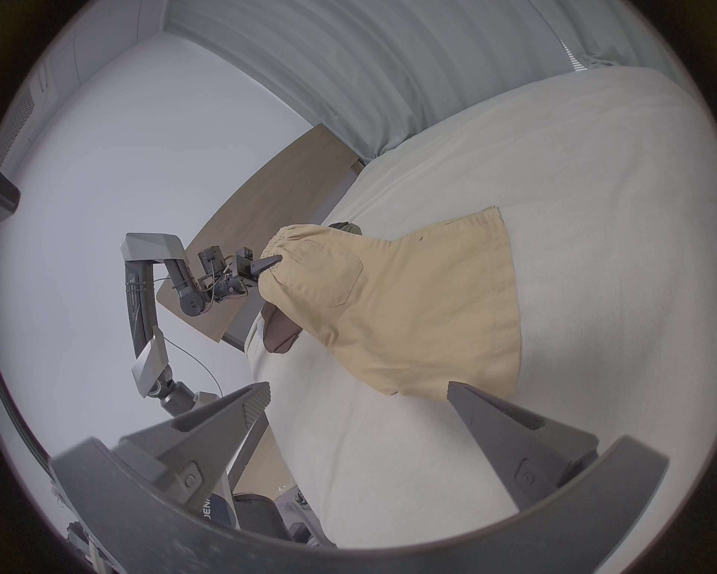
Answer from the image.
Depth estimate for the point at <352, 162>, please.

124.9cm

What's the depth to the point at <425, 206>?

39.6cm

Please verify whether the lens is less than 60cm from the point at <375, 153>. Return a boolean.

false

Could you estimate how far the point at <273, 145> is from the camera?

101.0cm

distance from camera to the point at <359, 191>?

90.9cm

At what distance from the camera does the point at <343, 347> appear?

29.1cm

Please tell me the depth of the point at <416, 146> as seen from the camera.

76.0cm

